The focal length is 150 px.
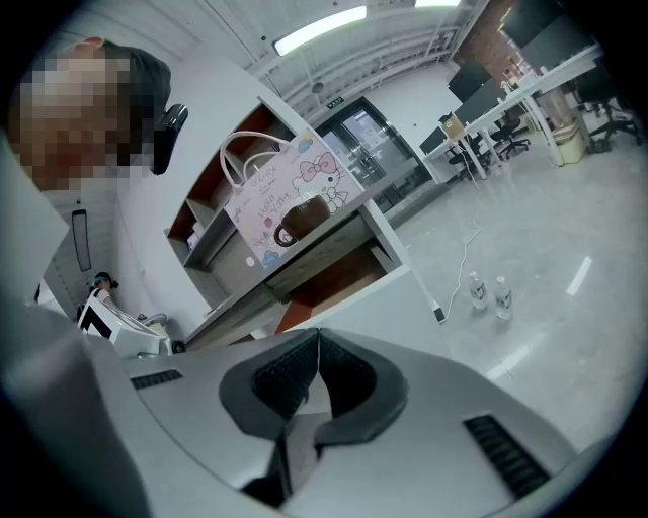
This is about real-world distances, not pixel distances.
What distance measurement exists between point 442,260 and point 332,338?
4.476 feet

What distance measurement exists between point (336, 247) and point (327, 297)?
111 mm

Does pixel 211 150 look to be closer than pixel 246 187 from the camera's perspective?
No

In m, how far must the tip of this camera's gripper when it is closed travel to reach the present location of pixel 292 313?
0.164

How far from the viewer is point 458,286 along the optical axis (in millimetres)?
736

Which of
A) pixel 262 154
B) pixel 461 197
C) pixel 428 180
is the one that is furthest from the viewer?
pixel 428 180

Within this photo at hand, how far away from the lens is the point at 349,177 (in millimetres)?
353

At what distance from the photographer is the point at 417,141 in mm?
2407

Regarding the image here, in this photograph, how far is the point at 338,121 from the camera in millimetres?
2677

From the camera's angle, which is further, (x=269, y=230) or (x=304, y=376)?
(x=269, y=230)

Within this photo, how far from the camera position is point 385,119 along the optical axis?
2456mm

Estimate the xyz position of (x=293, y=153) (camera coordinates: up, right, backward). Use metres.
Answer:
(0.271, -0.081, -0.361)

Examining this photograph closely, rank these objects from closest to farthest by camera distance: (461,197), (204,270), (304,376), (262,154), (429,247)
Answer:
1. (304,376)
2. (262,154)
3. (204,270)
4. (429,247)
5. (461,197)

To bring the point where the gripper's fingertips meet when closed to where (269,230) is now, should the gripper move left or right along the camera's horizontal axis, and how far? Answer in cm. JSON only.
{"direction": "left", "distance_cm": 14.3}

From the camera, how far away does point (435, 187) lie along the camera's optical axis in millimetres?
2525

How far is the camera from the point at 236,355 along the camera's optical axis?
2.51 inches

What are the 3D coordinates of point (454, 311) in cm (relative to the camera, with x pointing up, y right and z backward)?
(-30.0, 69.1, -63.8)

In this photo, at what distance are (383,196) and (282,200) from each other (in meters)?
3.049

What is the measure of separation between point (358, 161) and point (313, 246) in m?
3.336

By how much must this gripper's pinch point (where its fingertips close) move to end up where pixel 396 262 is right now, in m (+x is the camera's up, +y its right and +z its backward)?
(0.041, 0.115, -0.109)

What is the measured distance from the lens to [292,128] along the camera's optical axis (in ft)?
1.412

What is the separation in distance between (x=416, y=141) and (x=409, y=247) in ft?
8.189

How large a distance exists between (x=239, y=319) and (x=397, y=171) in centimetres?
38.5

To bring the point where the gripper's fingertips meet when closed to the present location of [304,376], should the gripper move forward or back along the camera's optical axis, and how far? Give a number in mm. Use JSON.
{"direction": "back", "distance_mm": 22}

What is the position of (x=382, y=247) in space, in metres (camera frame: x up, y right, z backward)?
(0.011, 0.088, -0.221)

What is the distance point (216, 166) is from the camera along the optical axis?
1.824ft

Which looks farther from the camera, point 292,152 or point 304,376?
point 292,152
